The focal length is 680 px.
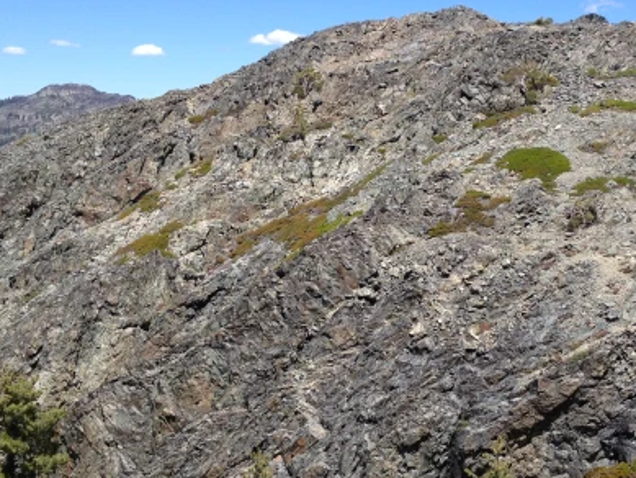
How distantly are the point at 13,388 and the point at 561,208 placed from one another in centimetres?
4161

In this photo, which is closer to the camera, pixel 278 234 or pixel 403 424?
pixel 403 424

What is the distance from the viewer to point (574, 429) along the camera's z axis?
39.3m

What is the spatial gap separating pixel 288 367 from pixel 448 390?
51.3ft

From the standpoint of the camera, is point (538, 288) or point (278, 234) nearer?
point (538, 288)

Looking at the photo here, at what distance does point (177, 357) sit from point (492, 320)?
1126 inches

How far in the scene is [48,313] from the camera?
7736 centimetres

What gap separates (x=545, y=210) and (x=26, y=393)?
39971 millimetres

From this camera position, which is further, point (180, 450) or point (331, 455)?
point (180, 450)

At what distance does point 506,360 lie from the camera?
44772 mm

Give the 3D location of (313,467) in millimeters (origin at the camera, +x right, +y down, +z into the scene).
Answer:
(-179, 15884, 47915)

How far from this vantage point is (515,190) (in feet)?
197

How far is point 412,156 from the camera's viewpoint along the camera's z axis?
75.1 m

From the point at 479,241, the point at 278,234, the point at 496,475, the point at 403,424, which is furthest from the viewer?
the point at 278,234

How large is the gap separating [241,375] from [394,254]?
1648 centimetres

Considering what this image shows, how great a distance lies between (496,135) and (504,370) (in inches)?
1409

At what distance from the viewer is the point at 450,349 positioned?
47.9m

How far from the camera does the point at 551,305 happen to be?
4619 cm

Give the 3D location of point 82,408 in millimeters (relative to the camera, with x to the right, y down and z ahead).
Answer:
(-19896, 14620, 62427)

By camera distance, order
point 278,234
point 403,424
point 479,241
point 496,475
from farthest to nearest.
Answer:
point 278,234 → point 479,241 → point 403,424 → point 496,475

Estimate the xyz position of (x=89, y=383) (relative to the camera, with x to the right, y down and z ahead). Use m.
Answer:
(-21.28, 13.76, 68.61)

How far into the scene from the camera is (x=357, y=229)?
202 ft

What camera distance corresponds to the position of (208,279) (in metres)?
70.3
